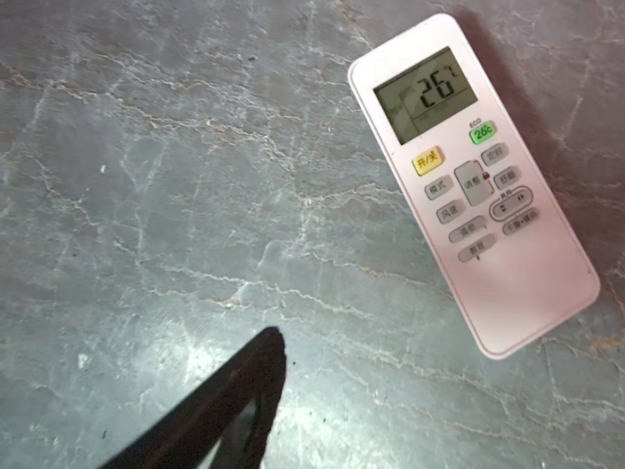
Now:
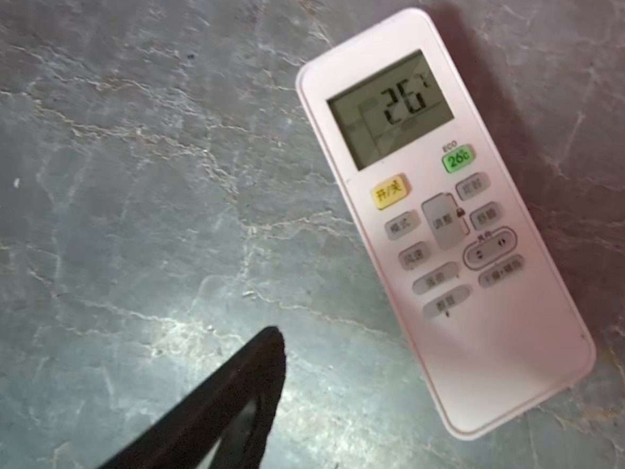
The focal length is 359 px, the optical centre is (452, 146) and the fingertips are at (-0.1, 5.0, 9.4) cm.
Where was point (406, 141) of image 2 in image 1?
[439, 120]
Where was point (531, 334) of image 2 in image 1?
[547, 271]
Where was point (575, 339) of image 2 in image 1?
[583, 275]
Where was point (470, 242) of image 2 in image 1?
[494, 199]
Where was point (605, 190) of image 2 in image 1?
[602, 158]
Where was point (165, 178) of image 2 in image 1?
[232, 161]
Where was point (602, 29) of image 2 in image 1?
[594, 28]
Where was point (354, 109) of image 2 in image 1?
[395, 95]
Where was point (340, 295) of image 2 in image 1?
[384, 253]
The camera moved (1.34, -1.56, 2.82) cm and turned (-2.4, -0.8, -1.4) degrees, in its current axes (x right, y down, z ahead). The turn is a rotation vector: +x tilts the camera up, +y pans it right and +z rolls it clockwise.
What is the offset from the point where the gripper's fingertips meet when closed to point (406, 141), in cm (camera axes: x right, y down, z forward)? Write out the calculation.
In image 1: (439, 120)
Lens distortion: small
Without the rotation = (439, 120) rotated by (2.4, 0.8, 1.4) degrees = (445, 105)
Shift in x = 445 − 406 = 39 px
Pixels from centre = 445 − 452 = -7 px
Depth = (focal length × move right − pixels from centre × move ahead) / shift = (359 × 1.34 − (-7) × 2.82) / 39 = (481.06 − (-19.74)) / 39 = 500.8 / 39 = 12.8 cm
Right of the camera = (x − centre x) × depth / focal length = (406 − 452) × 12.8 / 359 = -1.6 cm
Down from the camera = (y − centre y) × depth / focal length = (141 − 146) × 12.8 / 359 = -0.2 cm
Offset = (right, down, depth) − fingertips = (-1.6, -0.2, 12.8) − (-0.1, 5.0, 9.4) = (-1.5, -5.2, 3.4) cm
Between the fingers? no
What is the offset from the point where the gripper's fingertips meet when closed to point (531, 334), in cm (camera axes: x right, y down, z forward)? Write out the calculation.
In image 1: (547, 271)
Lens distortion: small
Without the rotation = (547, 271) rotated by (2.4, 0.8, 1.4) degrees = (548, 257)
Shift in y = 257 − 334 = -77 px
Pixels from centre = 257 − 146 = 111 px
Depth = (focal length × move down − pixels from centre × move ahead) / shift = (359 × (-1.56) − 111 × 2.82) / (-77) = (-560.04 − 313.02) / (-77) = -873.06 / (-77) = 11.3 cm
Right of the camera ≈ 2.5 cm
Down from the camera ≈ 5.6 cm
Offset = (right, down, depth) − fingertips = (2.5, 5.6, 11.3) − (-0.1, 5.0, 9.4) = (2.6, 0.6, 1.9) cm
Between the fingers? maybe
